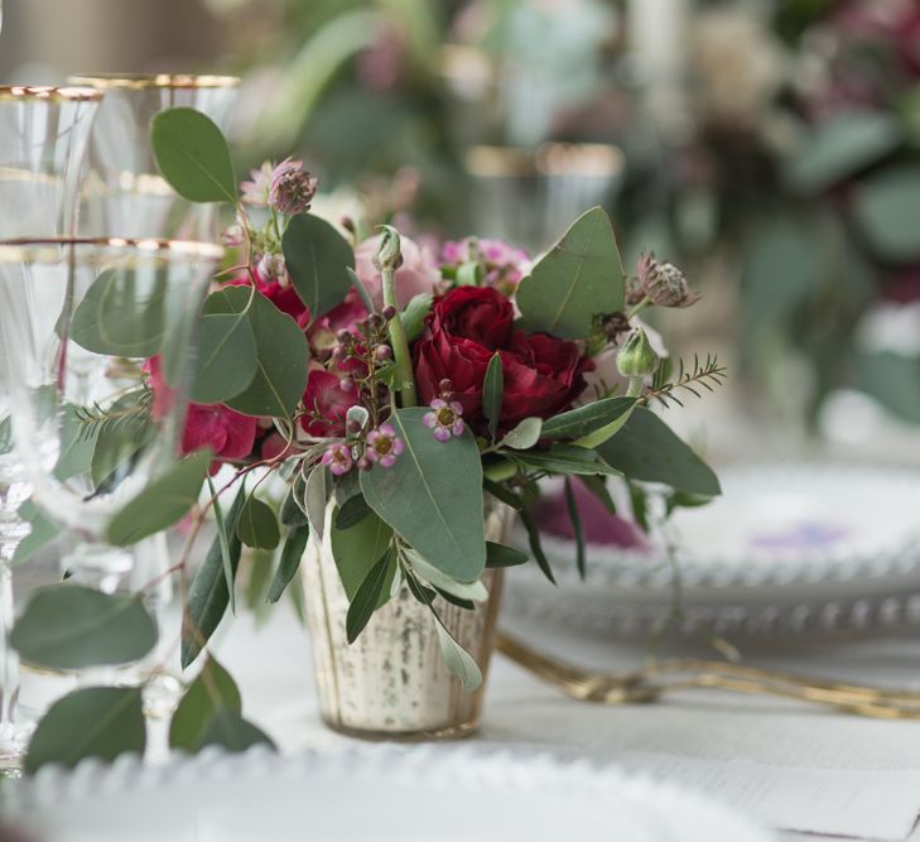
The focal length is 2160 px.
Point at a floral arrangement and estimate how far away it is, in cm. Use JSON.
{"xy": [361, 427], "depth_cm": 75.0}
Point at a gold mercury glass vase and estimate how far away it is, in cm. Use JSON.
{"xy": [398, 653], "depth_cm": 82.1}
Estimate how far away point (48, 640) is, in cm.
67.0
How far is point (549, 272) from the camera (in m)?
0.786
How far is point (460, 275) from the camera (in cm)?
82.6
